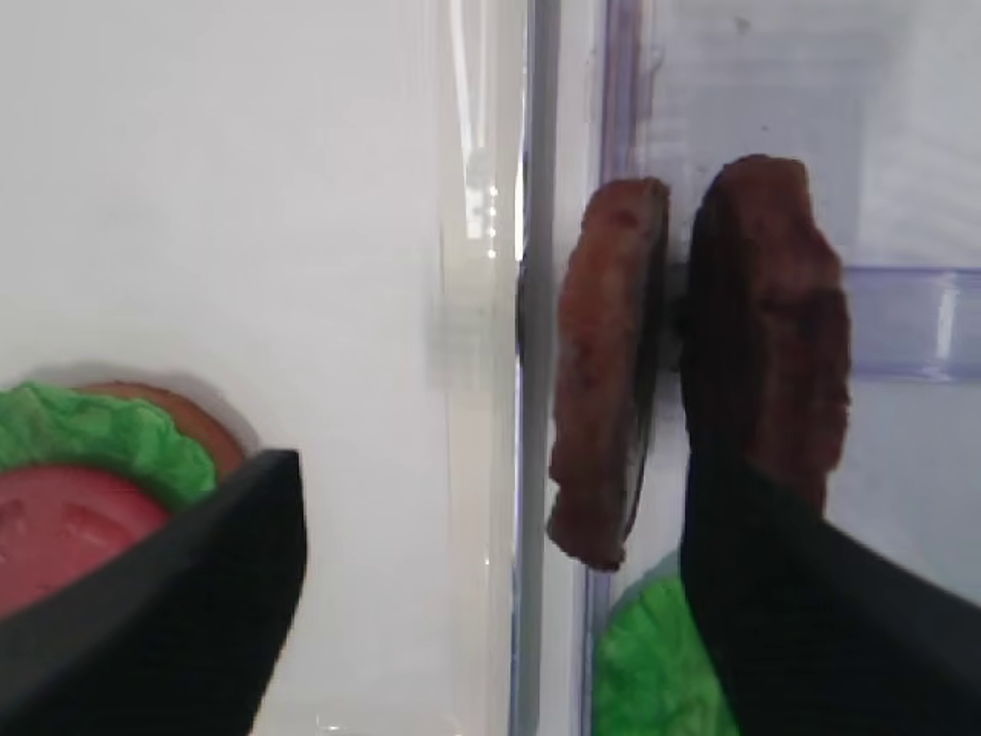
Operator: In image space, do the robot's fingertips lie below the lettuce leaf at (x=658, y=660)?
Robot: No.
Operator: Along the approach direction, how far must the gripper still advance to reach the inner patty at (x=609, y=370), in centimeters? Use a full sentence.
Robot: The forward offset of the inner patty at (x=609, y=370) from the gripper's fingertips along the gripper's axis is 2.6 cm.
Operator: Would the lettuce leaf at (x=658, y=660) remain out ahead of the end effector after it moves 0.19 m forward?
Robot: no
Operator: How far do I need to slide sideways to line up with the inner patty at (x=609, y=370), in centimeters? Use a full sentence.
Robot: Centering the tool tip on the inner patty at (x=609, y=370) calls for a sideways translation of 2.2 cm to the right.
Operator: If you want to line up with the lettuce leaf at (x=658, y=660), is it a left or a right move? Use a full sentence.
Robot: In this image, the lettuce leaf at (x=658, y=660) sits on the gripper's right.
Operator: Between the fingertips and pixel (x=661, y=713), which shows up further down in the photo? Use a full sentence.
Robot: In the photo, pixel (x=661, y=713) appears further down.
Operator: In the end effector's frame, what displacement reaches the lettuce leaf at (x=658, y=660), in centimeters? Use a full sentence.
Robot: Using the gripper's own axes, the move from the fingertips to the lettuce leaf at (x=658, y=660) is 5.2 cm to the right, 10.9 cm down and 7.7 cm forward.
